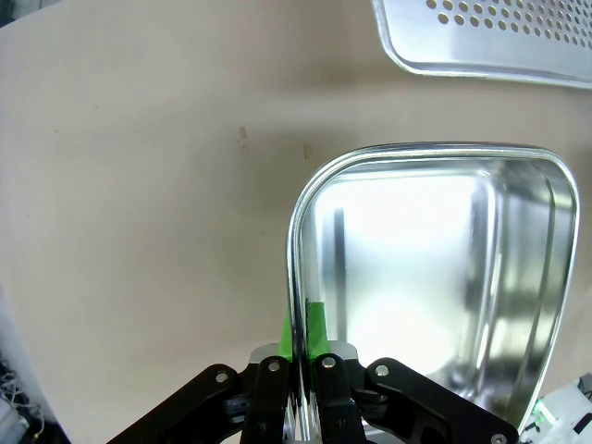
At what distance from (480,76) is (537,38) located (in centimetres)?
12.4

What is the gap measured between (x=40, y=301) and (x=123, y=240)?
145mm

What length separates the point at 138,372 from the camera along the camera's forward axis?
1.076 feet

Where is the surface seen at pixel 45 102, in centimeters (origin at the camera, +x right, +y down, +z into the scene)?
(-25.2, -12.5, 25.4)

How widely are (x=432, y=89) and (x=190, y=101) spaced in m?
0.228

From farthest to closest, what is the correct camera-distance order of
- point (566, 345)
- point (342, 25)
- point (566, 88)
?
point (566, 345)
point (566, 88)
point (342, 25)

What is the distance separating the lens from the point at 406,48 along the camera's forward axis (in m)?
0.279

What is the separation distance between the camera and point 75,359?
0.318m

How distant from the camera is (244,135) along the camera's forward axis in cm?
28.5

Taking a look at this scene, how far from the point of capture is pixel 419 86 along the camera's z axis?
289 millimetres

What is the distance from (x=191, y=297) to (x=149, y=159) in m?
0.137

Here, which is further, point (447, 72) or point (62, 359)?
point (62, 359)

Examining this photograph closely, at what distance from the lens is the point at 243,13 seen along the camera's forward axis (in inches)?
10.19

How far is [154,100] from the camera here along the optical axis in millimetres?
269

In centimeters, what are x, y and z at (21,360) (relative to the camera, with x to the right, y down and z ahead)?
(-37.1, 18.0, 31.9)

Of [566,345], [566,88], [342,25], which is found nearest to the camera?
[342,25]

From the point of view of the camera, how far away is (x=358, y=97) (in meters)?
0.287

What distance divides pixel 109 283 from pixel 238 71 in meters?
0.240

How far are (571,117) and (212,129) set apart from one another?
16.99 inches

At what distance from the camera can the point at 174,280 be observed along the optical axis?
0.308 m

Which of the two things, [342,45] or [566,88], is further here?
[566,88]

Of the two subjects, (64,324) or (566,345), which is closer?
(64,324)

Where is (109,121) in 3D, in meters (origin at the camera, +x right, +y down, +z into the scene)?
(-0.173, -0.098, 0.268)
